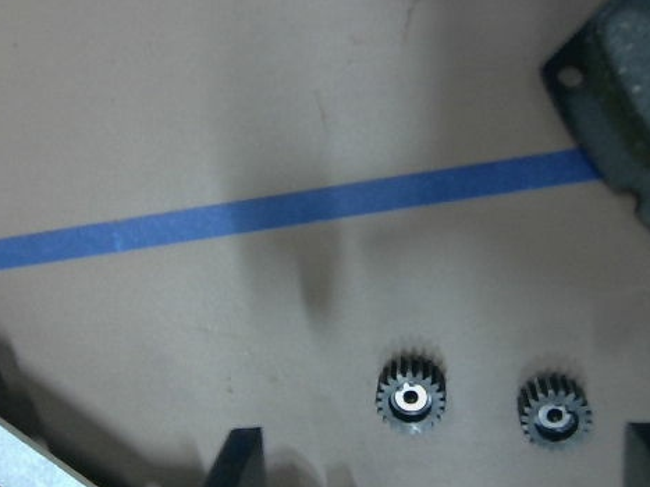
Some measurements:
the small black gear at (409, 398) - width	2.2 cm.
